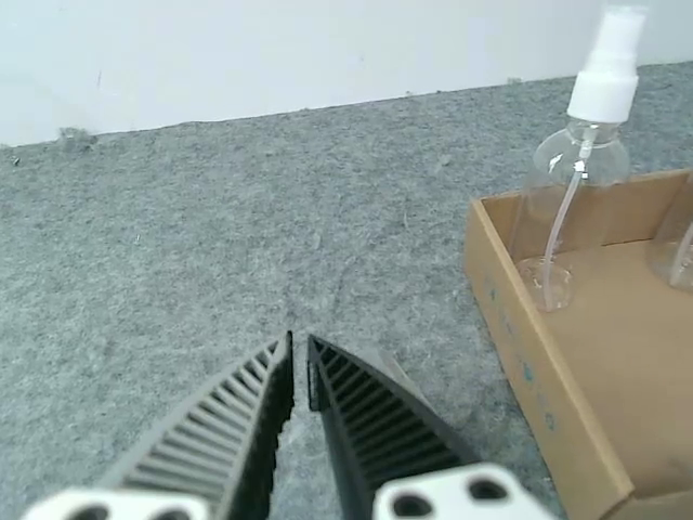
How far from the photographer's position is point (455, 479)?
3.02 inches

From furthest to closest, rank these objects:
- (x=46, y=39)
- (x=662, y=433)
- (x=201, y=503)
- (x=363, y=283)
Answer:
(x=46, y=39), (x=363, y=283), (x=662, y=433), (x=201, y=503)

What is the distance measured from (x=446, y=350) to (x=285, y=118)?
329 millimetres

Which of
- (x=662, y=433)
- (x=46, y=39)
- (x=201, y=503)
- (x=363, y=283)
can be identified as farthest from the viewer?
(x=46, y=39)

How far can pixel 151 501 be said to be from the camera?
72 mm

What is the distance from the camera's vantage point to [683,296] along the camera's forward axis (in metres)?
0.317

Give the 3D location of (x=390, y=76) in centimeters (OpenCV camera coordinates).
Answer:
(4.9, -20.8, 54.2)

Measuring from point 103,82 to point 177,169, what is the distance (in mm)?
153

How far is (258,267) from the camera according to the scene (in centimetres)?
37.9

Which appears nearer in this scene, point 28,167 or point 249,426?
point 249,426

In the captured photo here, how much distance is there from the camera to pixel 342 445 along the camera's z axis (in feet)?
0.300

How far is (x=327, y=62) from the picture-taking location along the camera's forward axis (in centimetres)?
52.8

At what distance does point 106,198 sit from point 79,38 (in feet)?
0.595

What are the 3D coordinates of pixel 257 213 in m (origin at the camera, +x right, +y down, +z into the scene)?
(-0.077, -0.044, 0.424)

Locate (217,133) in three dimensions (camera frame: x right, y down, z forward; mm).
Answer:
(-137, -139, 521)

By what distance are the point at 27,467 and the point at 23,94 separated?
43.1 cm

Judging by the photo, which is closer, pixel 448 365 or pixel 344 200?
pixel 448 365

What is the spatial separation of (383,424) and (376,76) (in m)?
0.508

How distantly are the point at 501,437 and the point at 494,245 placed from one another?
108mm

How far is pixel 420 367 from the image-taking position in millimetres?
310

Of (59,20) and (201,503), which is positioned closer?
(201,503)

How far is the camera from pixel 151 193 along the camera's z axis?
1.508 ft

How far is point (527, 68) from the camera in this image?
21.38 inches
